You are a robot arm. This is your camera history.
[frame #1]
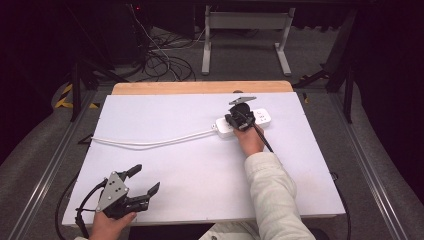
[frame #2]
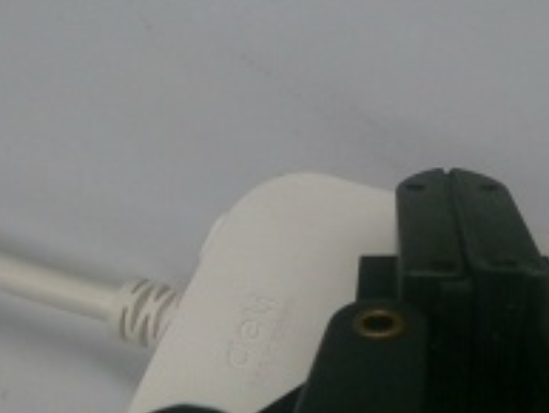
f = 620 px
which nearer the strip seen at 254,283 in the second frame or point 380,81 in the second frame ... The strip seen at 254,283 in the second frame
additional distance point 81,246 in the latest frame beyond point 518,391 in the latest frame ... 9 centimeters
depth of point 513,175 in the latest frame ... 15 centimeters
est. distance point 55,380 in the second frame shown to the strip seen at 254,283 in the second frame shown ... 6 centimeters
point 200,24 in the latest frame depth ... 19 centimeters
